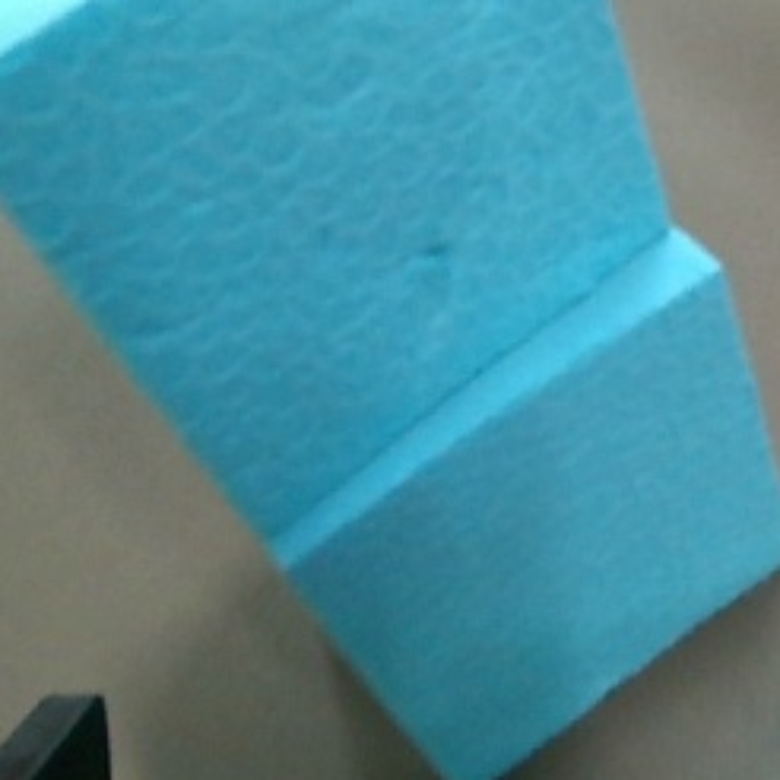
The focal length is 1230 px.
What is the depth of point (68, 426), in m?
0.25
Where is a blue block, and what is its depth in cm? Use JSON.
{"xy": [588, 502], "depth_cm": 15.5}
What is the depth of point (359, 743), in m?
0.18
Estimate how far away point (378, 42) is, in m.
0.11
